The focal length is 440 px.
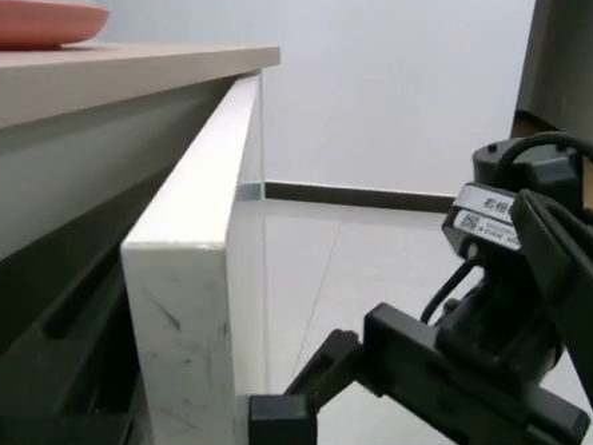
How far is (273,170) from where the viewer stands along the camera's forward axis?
1.796 metres

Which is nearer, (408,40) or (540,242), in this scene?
(540,242)

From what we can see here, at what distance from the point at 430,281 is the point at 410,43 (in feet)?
2.839

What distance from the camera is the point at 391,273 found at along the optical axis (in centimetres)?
131.1

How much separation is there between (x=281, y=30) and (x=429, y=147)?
2.309 ft

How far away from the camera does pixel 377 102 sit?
5.402ft

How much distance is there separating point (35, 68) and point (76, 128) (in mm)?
66

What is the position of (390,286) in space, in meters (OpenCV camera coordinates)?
(0.268, 0.185, 1.236)

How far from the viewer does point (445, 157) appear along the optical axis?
1.684 m

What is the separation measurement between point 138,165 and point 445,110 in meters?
1.540

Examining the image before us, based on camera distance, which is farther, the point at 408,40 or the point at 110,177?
the point at 408,40

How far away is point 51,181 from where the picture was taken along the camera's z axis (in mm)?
209

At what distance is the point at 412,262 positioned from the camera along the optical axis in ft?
4.539

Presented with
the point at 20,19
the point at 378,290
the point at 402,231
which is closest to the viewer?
the point at 20,19

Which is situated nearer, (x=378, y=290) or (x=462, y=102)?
(x=378, y=290)

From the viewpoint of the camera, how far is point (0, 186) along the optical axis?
180mm

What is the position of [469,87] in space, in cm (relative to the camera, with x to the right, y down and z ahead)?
(63.4, -49.5, 158.5)

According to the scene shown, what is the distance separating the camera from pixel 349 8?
154.4cm

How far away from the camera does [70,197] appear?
22.6 cm

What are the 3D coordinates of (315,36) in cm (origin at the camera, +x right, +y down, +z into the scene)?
(6.9, -67.0, 159.2)

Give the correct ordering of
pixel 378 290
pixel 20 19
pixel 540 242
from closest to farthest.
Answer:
pixel 540 242, pixel 20 19, pixel 378 290

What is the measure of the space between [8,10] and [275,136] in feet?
5.158

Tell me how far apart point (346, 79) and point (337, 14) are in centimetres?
22.4
